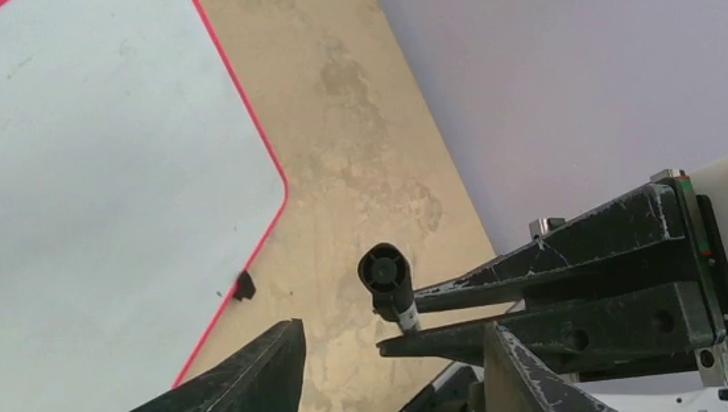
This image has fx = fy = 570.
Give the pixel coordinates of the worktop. (368, 90)
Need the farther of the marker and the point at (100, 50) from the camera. That would be the point at (100, 50).
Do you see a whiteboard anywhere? yes
